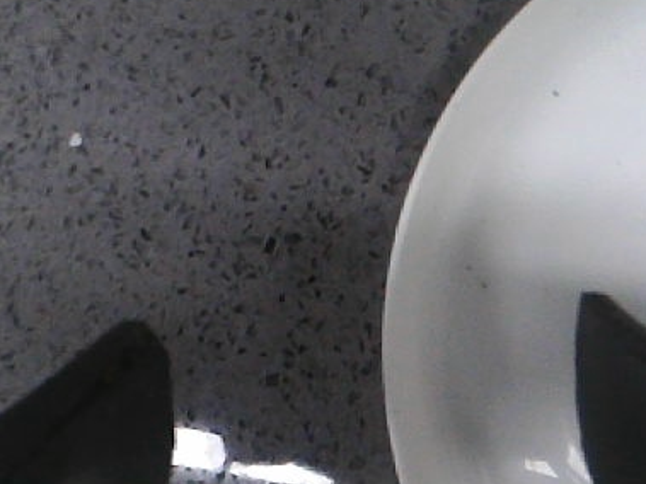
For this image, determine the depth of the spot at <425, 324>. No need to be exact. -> 17 cm
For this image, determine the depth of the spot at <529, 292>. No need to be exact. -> 18 cm
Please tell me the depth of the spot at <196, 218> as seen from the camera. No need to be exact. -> 19 cm
